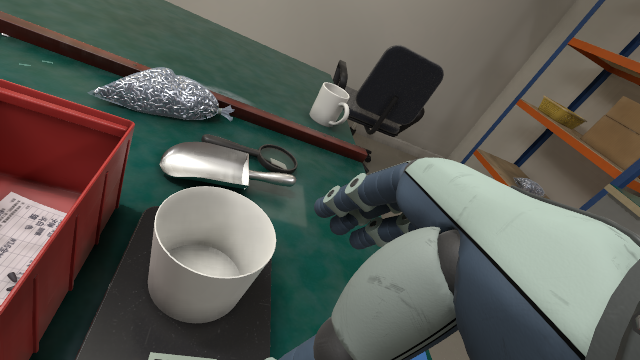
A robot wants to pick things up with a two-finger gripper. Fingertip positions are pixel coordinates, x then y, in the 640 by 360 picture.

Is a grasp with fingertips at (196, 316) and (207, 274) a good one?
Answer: Yes

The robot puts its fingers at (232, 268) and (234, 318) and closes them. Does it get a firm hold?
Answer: Yes

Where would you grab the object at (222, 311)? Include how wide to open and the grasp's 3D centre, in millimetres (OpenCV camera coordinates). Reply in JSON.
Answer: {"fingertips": [[215, 323], [231, 268]], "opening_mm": 59, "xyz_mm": [-89, 106, 308]}

